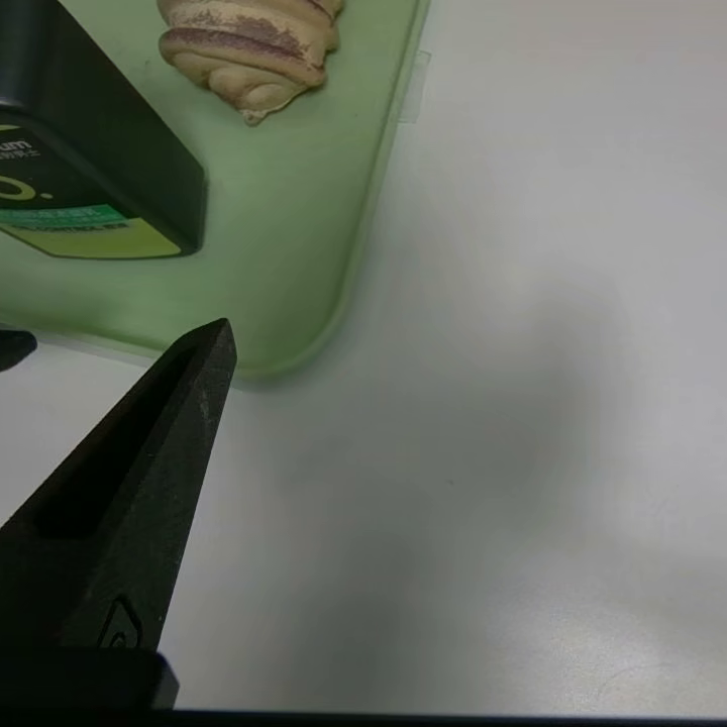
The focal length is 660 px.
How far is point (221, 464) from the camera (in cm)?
23.1
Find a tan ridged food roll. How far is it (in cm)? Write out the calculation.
Pixel: (246, 46)
Opposite edges: (170, 62), (324, 62)
Size in pixels = 324 - 170 = 154 px
Actual size ≈ 5.4 cm
Distance from the camera = focal length · actual size / size in pixels = 660 · 5.4 / 154 = 23.1 cm
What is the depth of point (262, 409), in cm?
23.3
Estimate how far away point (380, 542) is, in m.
0.22
